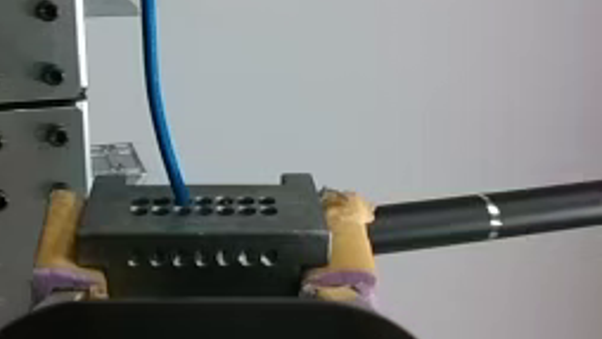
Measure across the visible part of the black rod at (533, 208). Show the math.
True span ≈ 2.9 cm
Edges: (531, 187), (537, 232)
Span in the image = sqrt((537 - 531)^2 + (232 - 187)^2) = 45 px
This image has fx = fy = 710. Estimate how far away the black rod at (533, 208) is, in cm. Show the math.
Depth = focal length * true span / span in the image = 710 * 2.9 / 45 = 45.8 cm
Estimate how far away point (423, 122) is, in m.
0.507
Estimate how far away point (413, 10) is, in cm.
48.5
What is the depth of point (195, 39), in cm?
44.6
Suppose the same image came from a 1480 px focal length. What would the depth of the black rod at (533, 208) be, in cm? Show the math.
Depth = focal length * true span / span in the image = 1480 * 2.9 / 45 = 95.4 cm
